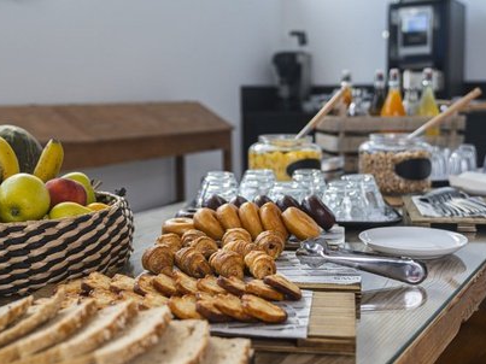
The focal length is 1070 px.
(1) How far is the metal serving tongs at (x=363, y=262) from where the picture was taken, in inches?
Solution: About 64.9 in
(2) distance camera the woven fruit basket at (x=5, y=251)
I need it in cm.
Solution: About 158.7 cm
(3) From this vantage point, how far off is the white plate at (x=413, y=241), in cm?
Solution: About 185.9 cm
